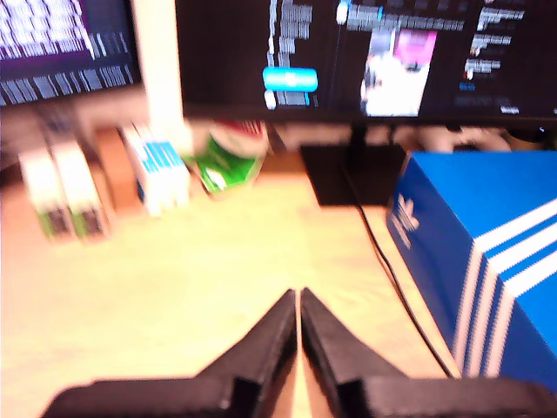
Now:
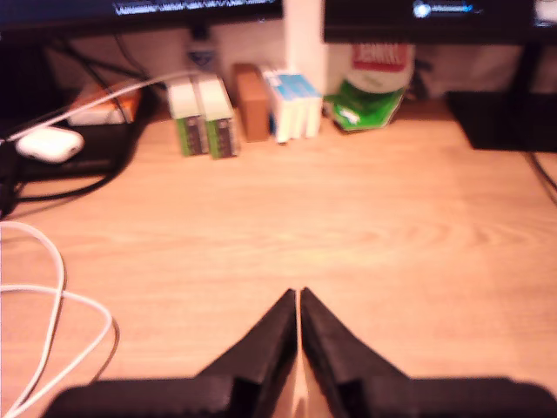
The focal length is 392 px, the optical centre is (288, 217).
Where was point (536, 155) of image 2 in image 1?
[366, 212]
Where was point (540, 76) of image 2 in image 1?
[371, 129]
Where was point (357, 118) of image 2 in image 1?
[224, 183]
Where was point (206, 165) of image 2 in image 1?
[77, 254]
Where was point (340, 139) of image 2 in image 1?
[210, 205]
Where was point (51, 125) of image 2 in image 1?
out of view
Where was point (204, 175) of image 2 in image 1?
[76, 264]
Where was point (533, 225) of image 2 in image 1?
[362, 286]
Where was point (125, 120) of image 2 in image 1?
out of view
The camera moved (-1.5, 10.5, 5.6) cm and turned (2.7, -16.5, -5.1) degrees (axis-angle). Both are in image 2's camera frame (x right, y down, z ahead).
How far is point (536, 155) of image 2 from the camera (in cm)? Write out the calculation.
In image 1: (366, 212)
Lens distortion: small
Without the rotation = (366, 212) rotated by (-2.7, 16.5, 5.1) degrees = (494, 244)
Disparity in y = 244 − 155 = 89 px
Pixels from centre = 244 − 217 = 27 px
Depth = (focal length × move down − pixels from centre × move ahead) / disparity = (392 × 10.5 − 27 × 5.6) / 89 = (4116 − 151.2) / 89 = 3964.8 / 89 = 44.5 cm
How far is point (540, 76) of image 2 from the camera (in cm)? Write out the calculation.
In image 1: (371, 129)
Lens distortion: small
Without the rotation = (371, 129) rotated by (-2.7, 16.5, 5.1) degrees = (507, 153)
Disparity in y = 153 − 76 = 77 px
Pixels from centre = 153 − 217 = -64 px
Depth = (focal length × move down − pixels from centre × move ahead) / disparity = (392 × 10.5 − (-64) × 5.6) / 77 = (4116 − (-358.4)) / 77 = 4474.4 / 77 = 58.1 cm
